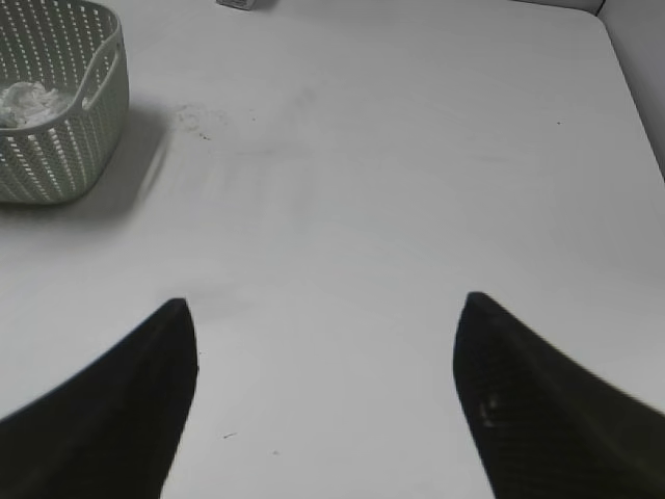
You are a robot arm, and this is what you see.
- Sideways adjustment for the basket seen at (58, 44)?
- 21.4 centimeters to the left
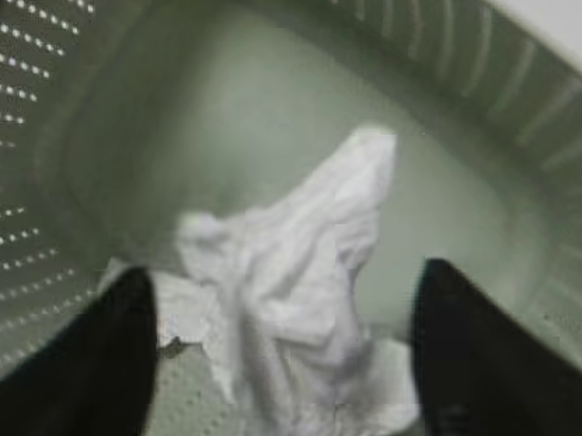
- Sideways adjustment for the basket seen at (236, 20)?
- 1.9 centimeters to the left
